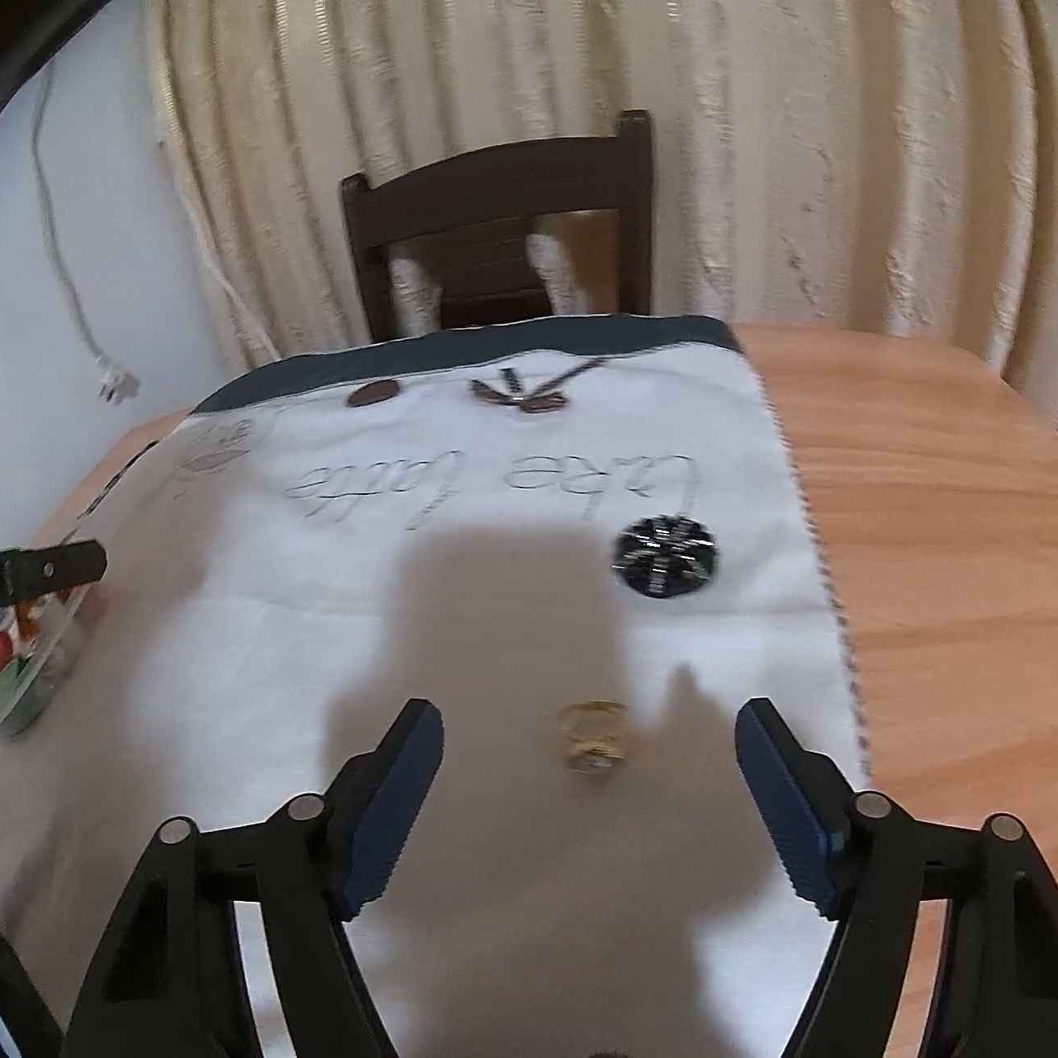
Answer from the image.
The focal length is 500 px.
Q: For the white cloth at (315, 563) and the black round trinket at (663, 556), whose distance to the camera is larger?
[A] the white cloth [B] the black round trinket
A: [A] the white cloth
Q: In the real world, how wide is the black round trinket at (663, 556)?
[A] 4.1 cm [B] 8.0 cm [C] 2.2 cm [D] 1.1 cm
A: [A] 4.1 cm
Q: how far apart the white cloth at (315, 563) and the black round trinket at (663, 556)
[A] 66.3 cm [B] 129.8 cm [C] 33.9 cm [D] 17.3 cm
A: [D] 17.3 cm
